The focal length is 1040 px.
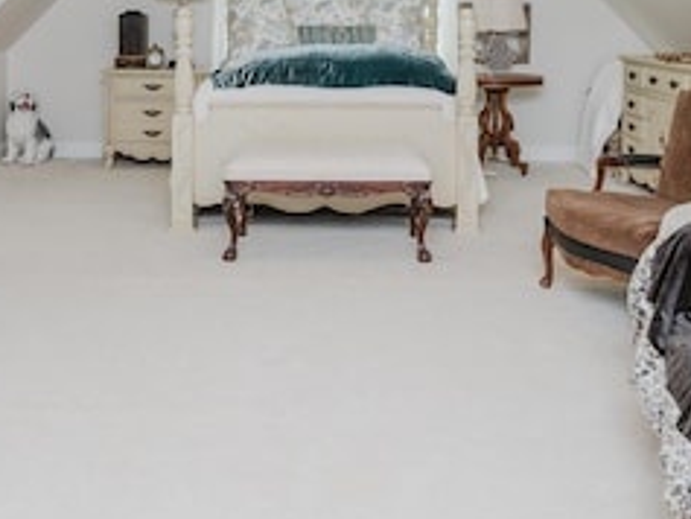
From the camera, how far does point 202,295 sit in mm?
4029

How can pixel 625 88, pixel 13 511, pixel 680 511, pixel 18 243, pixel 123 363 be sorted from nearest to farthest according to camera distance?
pixel 680 511 < pixel 13 511 < pixel 123 363 < pixel 18 243 < pixel 625 88

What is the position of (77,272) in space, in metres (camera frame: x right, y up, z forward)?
(-1.12, -0.05, 4.35)

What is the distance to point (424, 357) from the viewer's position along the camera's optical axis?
337 centimetres

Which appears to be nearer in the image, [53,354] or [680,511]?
[680,511]

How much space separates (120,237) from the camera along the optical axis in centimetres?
503

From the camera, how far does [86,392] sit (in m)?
3.02

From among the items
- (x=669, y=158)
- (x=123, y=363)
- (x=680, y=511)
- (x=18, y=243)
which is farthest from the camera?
(x=18, y=243)

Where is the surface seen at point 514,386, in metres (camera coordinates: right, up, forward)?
(0.49, -0.36, 3.11)

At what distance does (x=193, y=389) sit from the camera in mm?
3052

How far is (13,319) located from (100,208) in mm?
2090

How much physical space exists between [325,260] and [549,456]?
2.13 metres

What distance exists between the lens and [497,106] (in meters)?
7.07

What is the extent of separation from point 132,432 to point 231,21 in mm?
4849

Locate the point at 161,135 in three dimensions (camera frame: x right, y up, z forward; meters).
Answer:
(-1.26, 0.86, 7.08)

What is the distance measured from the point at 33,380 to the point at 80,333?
0.46 metres

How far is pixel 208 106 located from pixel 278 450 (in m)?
2.86

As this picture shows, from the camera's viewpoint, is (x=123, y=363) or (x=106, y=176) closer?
(x=123, y=363)

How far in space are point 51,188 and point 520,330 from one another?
367 centimetres

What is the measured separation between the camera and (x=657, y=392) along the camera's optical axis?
7.33 feet

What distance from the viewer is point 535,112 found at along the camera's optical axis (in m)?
7.59

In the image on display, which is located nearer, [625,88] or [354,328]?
[354,328]

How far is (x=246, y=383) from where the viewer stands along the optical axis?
311 cm
